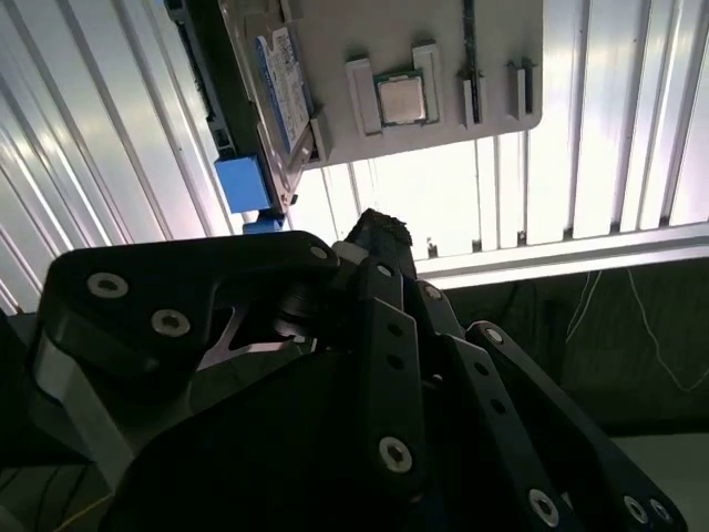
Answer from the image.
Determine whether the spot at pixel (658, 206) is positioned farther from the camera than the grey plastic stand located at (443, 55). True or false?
true
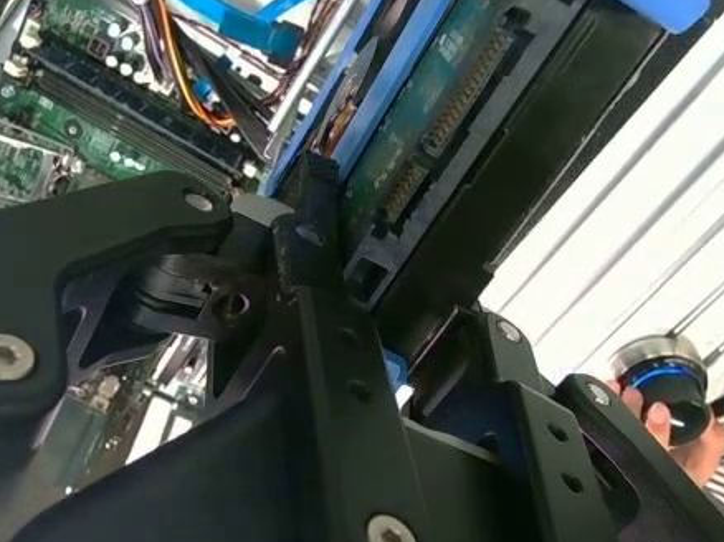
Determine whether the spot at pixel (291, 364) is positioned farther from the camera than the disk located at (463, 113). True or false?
false
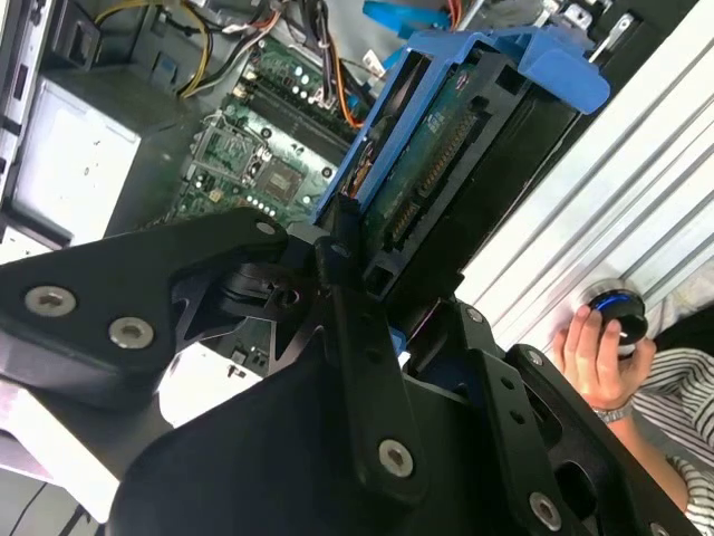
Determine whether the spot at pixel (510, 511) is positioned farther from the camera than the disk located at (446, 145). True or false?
false
